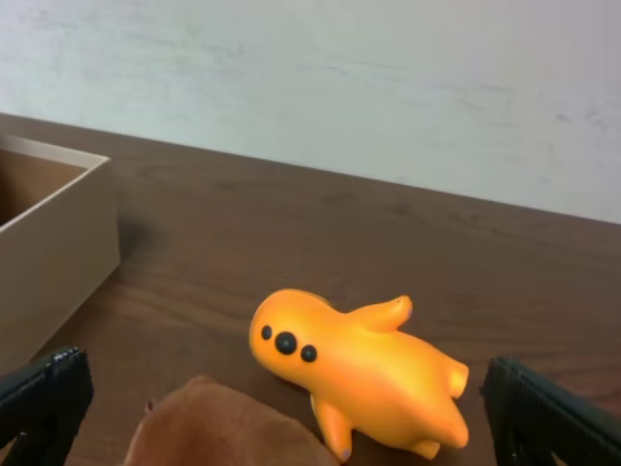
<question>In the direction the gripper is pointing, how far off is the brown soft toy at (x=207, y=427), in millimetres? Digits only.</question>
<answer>66</answer>
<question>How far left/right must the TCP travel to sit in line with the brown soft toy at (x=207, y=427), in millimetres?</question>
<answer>35 left</answer>
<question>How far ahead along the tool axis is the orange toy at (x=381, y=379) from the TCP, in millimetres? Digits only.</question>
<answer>108</answer>
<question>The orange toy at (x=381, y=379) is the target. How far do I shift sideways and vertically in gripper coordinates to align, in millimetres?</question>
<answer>54 right / 103 down</answer>
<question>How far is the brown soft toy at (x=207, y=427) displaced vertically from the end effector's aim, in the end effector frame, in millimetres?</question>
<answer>91 down</answer>
